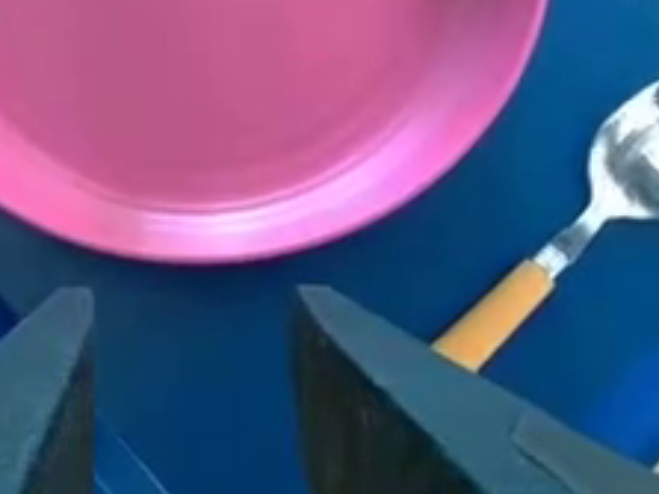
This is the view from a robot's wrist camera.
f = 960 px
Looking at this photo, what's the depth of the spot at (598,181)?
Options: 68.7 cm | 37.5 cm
37.5 cm

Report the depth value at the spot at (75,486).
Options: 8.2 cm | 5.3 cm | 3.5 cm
8.2 cm

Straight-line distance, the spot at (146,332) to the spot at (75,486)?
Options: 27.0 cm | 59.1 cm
27.0 cm

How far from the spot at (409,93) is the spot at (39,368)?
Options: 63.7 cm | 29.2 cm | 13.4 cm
29.2 cm

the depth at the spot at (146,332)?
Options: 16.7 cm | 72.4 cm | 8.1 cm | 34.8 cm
34.8 cm

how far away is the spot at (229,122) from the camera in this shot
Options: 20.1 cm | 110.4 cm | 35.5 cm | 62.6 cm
35.5 cm

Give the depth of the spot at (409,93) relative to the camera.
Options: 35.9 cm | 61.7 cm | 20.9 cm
35.9 cm

